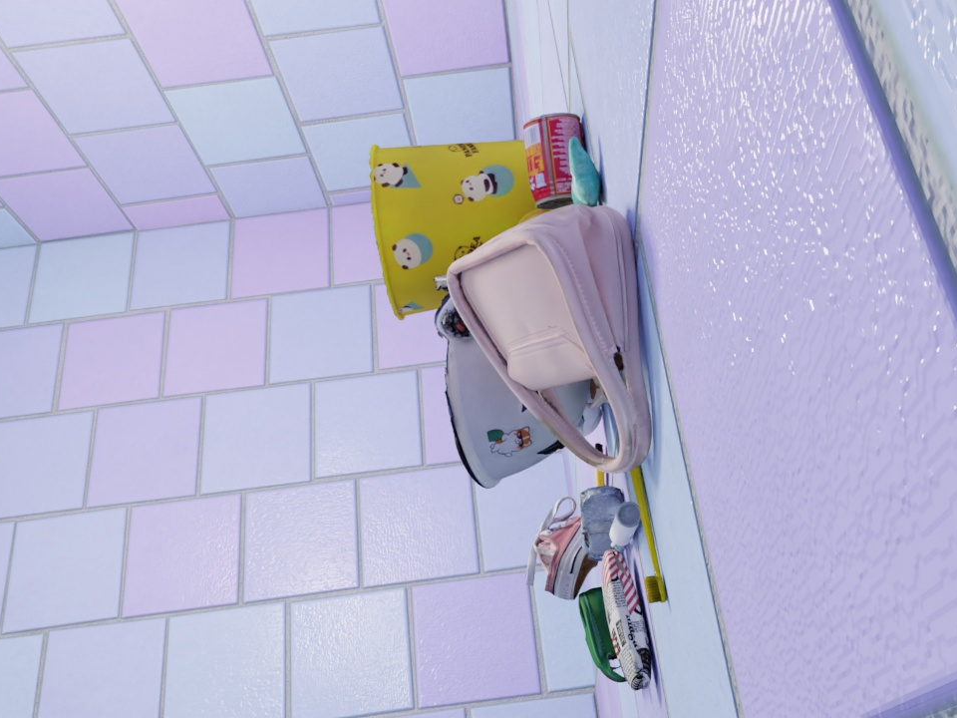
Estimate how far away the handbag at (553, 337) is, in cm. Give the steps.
Opposite edges: (599, 206), (600, 471)
True size across the view ~ 23.1 cm
Apparent size = sqrt((600 - 599)**2 + (471 - 206)**2) = 265 px
Focal length ~ 910 px
Depth = focal length * true size / apparent size = 910 * 23.1 / 265 = 79.3 cm
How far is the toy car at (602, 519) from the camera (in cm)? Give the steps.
Opposite edges: (597, 486), (600, 560)
True size across the view ~ 9.0 cm
Apparent size = sqrt((600 - 597)**2 + (560 - 486)**2) = 74 px
Depth = focal length * true size / apparent size = 910 * 9.0 / 74 = 110.7 cm
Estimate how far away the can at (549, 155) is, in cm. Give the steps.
Opposite edges: (550, 113), (562, 206)
True size across the view ~ 10.4 cm
Apparent size = sqrt((562 - 550)**2 + (206 - 113)**2) = 94 px
Depth = focal length * true size / apparent size = 910 * 10.4 / 94 = 100.7 cm
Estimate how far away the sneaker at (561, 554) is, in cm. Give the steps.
Opposite edges: (565, 496), (565, 599)
True size across the view ~ 14.1 cm
Apparent size = 599 - 496 = 103 px
Depth = focal length * true size / apparent size = 910 * 14.1 / 103 = 124.6 cm
